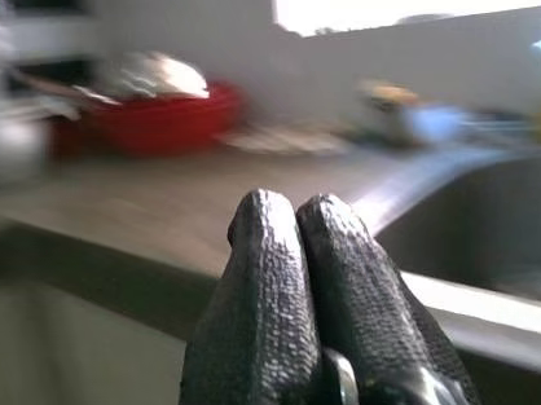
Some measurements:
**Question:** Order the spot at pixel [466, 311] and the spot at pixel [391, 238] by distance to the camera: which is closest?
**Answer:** The spot at pixel [466, 311].

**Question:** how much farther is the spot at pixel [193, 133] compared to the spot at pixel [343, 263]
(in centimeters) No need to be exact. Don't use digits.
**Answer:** Eighty-four centimetres.

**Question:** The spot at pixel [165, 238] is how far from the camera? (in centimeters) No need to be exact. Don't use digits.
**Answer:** Fifty-one centimetres.

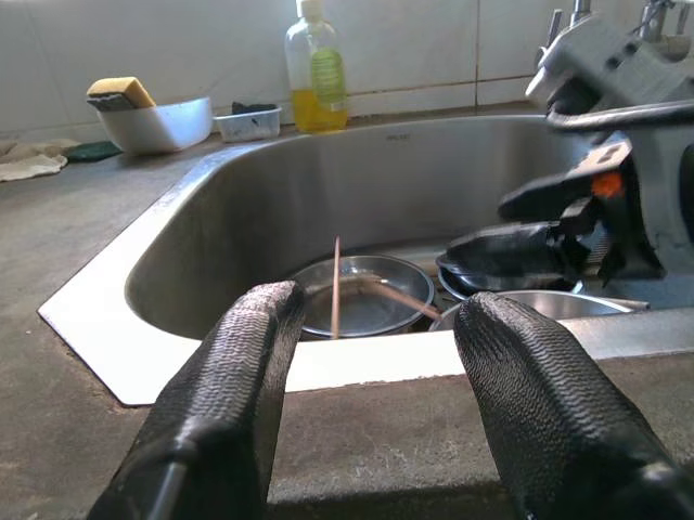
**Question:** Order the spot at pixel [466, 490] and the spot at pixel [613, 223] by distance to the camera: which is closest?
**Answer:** The spot at pixel [466, 490].

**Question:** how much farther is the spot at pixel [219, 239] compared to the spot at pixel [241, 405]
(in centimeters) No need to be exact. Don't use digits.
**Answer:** Thirty-five centimetres.

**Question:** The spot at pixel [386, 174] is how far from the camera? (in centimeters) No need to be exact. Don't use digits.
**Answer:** Fifty-nine centimetres.

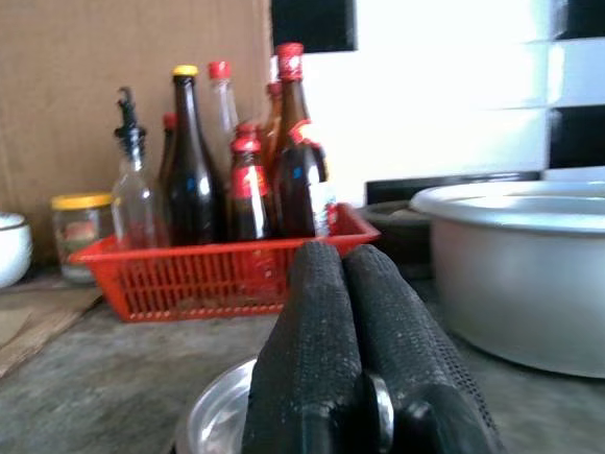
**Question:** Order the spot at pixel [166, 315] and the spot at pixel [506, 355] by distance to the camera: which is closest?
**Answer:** The spot at pixel [506, 355].

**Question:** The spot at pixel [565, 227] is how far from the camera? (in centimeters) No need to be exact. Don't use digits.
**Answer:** Twenty-five centimetres.

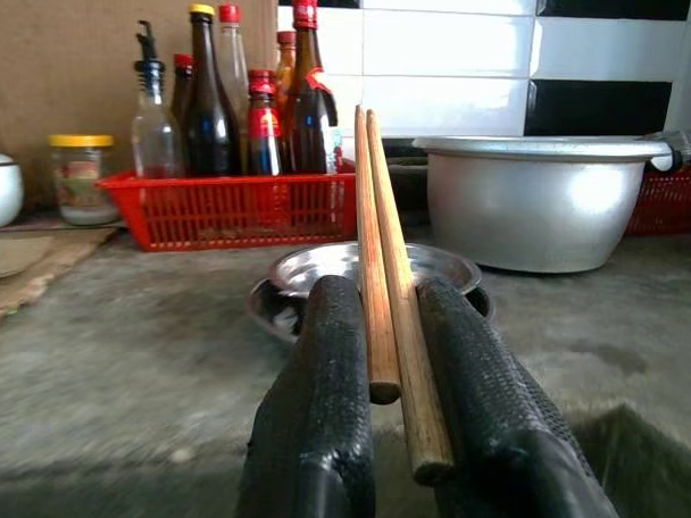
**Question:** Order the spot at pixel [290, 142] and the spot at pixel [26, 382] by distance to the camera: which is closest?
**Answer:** The spot at pixel [26, 382].

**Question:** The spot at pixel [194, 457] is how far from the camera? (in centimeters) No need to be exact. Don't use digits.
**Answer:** Twenty-one centimetres.

